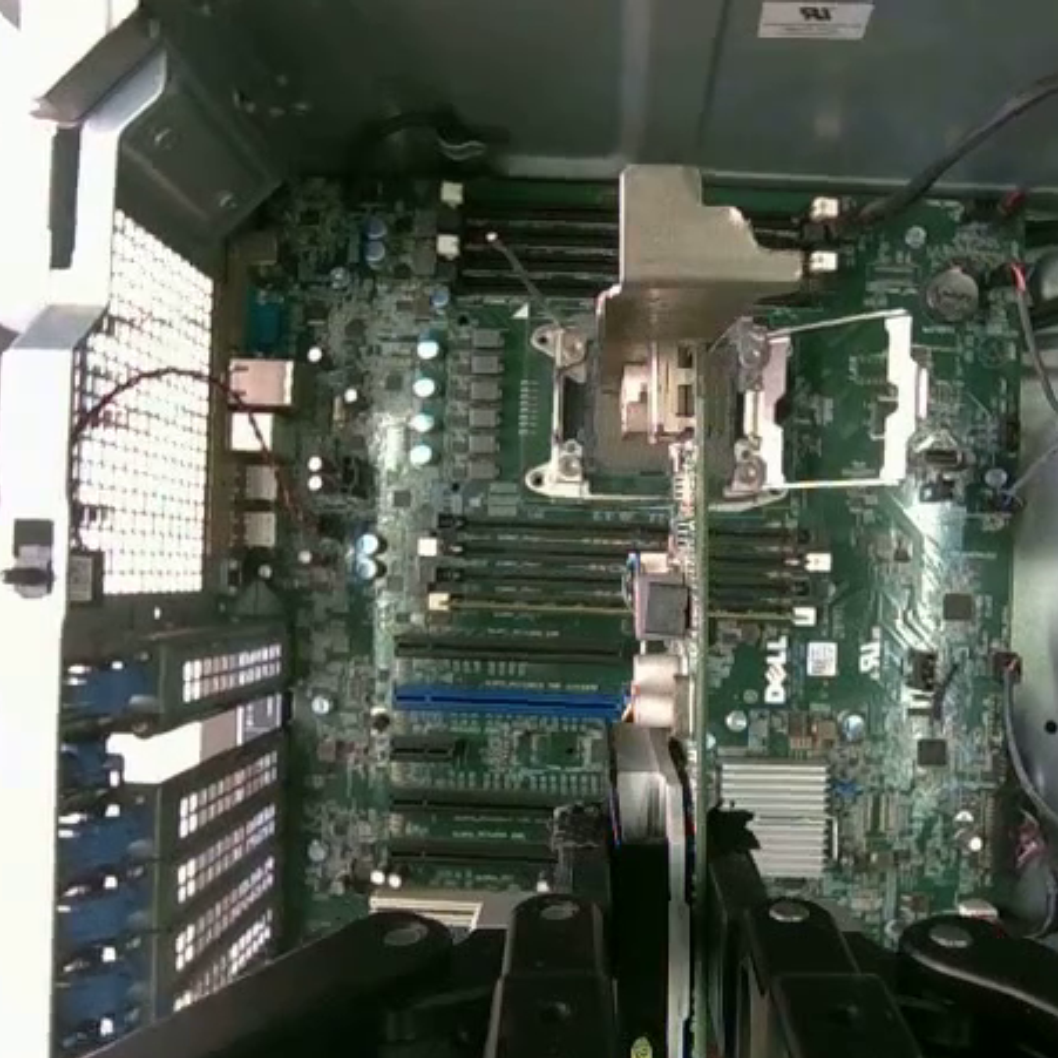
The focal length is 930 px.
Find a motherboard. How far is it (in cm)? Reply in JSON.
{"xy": [479, 568], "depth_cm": 36.3}
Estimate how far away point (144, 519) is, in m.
0.287
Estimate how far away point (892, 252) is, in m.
0.365
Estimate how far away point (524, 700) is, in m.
0.365
